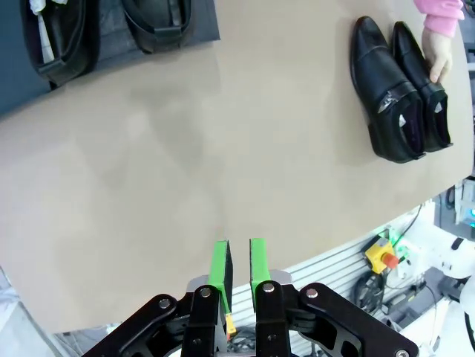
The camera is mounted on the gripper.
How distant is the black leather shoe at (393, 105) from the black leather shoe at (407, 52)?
150 mm.

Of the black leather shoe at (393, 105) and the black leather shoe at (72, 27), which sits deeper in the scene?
The black leather shoe at (393, 105).

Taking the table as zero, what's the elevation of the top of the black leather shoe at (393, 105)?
90 mm.

